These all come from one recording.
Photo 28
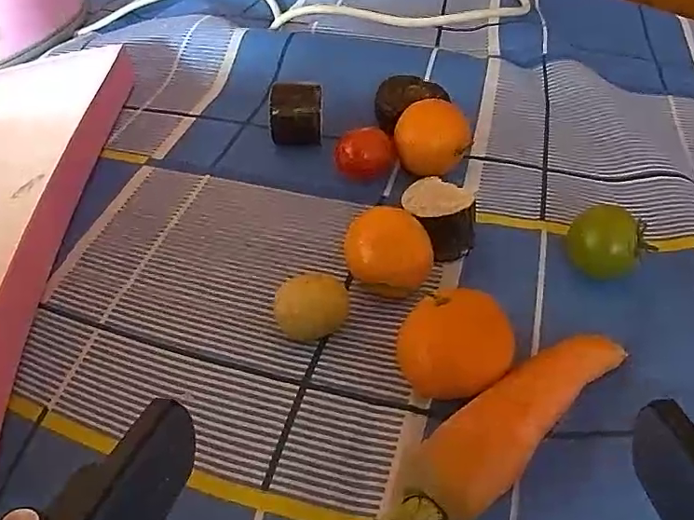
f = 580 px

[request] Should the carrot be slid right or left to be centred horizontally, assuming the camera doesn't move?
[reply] left
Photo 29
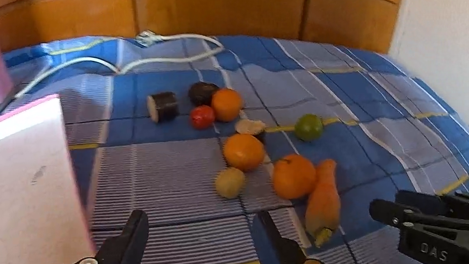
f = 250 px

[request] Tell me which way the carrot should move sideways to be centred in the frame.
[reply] left
